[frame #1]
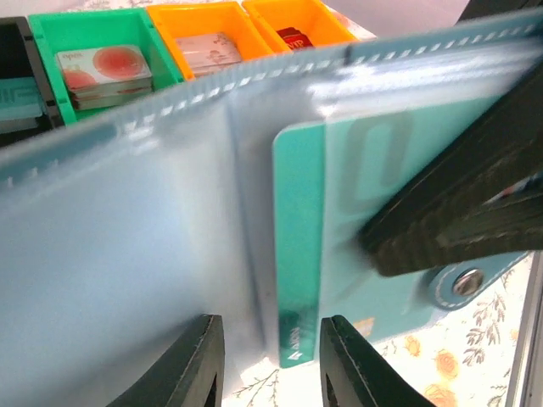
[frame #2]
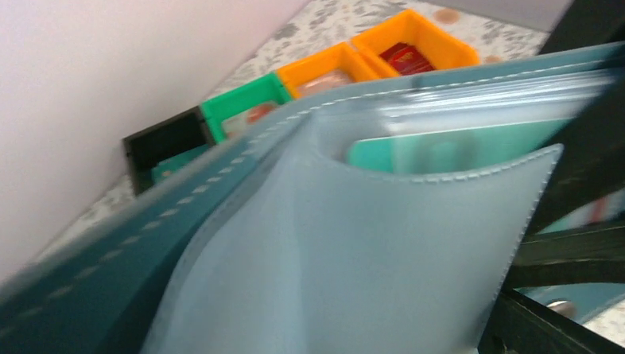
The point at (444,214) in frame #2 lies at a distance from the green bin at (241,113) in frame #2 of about 48.8 cm.
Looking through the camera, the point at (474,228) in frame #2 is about 7.4 cm away.
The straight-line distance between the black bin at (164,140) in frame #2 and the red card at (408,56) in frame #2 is 40.4 cm.
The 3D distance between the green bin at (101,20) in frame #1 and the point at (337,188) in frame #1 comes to 43.1 cm.
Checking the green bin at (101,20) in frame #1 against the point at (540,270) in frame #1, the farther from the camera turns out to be the point at (540,270) in frame #1.
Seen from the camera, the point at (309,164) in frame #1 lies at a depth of 6.8 cm.
